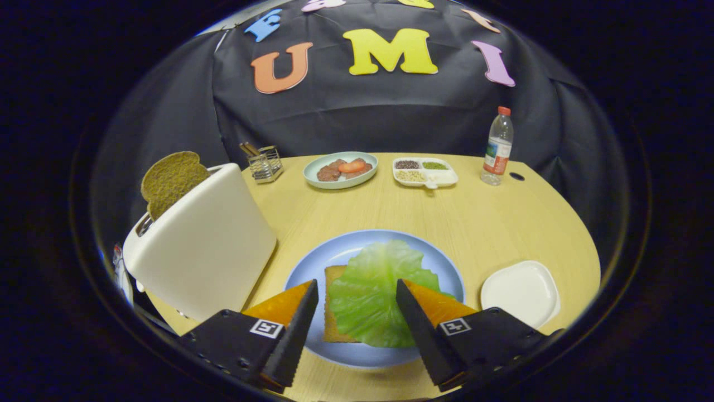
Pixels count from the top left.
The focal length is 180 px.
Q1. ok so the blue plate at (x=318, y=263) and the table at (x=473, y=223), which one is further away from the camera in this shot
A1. The table

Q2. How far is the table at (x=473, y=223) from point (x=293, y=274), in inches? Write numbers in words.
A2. Twelve inches

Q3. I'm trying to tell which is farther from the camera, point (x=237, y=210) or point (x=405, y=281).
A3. Point (x=237, y=210)

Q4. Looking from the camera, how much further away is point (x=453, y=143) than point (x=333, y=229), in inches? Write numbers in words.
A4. Fourteen inches

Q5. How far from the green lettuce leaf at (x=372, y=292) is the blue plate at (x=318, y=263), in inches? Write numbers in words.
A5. Four inches

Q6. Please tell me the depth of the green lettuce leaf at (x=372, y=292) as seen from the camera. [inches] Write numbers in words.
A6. Six inches

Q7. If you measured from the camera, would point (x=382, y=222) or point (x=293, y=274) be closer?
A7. Point (x=293, y=274)

